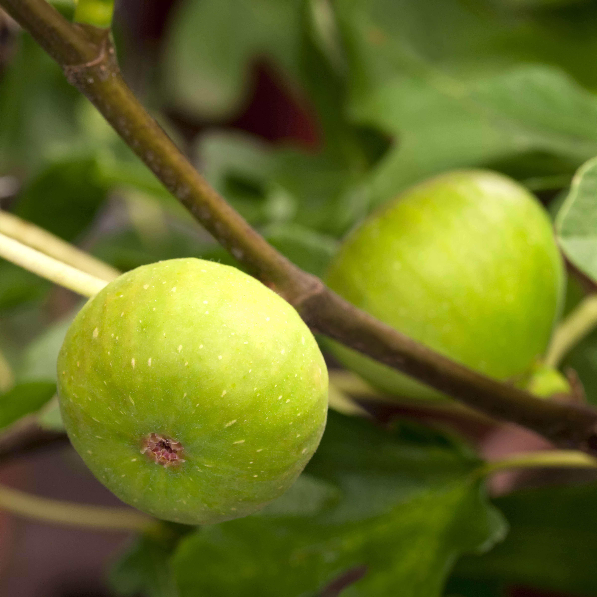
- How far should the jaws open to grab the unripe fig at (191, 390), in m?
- 0.044 m.
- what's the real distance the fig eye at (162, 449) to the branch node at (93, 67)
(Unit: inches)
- 2.7 in.
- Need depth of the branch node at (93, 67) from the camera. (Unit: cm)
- 17.2 cm.
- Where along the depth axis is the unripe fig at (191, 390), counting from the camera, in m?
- 0.155 m.
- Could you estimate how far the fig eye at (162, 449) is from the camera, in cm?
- 16.3 cm.
